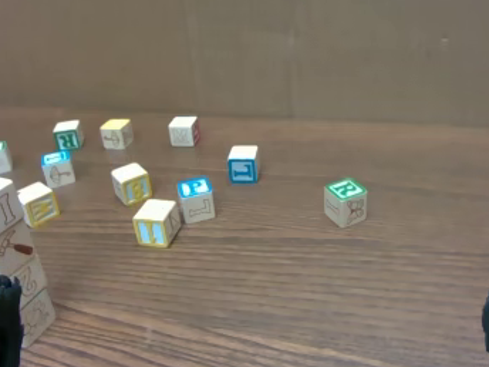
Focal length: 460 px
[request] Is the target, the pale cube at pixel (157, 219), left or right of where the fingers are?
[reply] left
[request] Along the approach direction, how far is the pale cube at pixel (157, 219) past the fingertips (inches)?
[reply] approximately 10.1 in
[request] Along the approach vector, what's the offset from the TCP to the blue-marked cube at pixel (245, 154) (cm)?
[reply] approximately 36.7 cm
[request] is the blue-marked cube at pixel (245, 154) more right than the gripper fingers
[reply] no
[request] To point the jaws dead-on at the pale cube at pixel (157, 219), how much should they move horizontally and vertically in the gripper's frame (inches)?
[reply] left 3.7 in, down 6.3 in
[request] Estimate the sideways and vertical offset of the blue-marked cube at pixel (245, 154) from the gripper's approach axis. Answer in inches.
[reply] left 0.9 in, down 6.0 in
